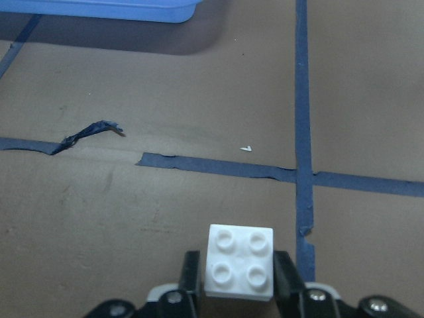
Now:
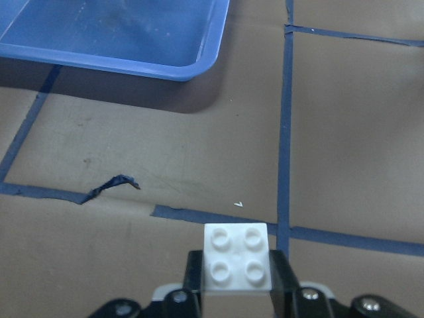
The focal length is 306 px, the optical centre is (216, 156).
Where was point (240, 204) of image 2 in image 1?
[249, 148]
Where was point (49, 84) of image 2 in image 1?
[26, 33]
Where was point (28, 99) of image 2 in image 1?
[2, 49]
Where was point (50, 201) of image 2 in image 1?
[17, 152]
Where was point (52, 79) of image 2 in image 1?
[29, 28]
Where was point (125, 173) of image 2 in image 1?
[107, 119]
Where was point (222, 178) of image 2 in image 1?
[226, 121]
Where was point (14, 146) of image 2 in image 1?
out of view
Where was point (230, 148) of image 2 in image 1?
[234, 89]
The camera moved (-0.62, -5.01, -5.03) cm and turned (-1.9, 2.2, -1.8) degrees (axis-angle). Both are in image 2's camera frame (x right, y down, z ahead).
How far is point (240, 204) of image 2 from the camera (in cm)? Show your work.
In image 1: (249, 148)
Lens distortion: small
Corrected for the turn = (249, 148) rotated by (1.9, -2.2, 1.8) degrees = (238, 139)
Disparity in y = 139 - 204 = -65 px
Pixels from centre = 139 - 156 = -17 px
Depth = (focal length * move down - pixels from centre * move ahead) / disparity = (306 * (-5.01) - (-17) * (-5.03)) / (-65) = (-1533.06 - 85.51) / (-65) = -1618.57 / (-65) = 24.9 cm
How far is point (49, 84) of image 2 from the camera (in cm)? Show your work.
In image 1: (26, 33)
Lens distortion: small
Corrected for the turn = (26, 33) rotated by (1.9, -2.2, 1.8) degrees = (11, 11)
Disparity in y = 11 - 84 = -73 px
Pixels from centre = 11 - 156 = -145 px
Depth = (focal length * move down - pixels from centre * move ahead) / disparity = (306 * (-5.01) - (-145) * (-5.03)) / (-73) = (-1533.06 - 729.35) / (-73) = -2262.41 / (-73) = 31.0 cm
